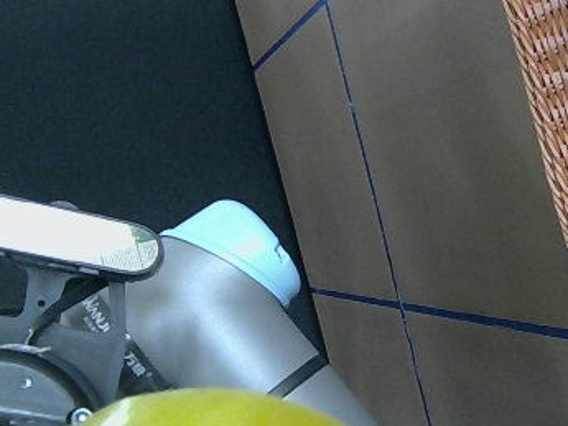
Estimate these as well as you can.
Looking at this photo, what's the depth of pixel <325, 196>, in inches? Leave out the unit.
45.7

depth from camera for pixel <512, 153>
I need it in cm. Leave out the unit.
64.7

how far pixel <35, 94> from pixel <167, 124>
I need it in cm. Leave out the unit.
20.9

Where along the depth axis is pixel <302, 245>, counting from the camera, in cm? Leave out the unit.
134.7

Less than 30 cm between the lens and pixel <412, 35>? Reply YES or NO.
NO

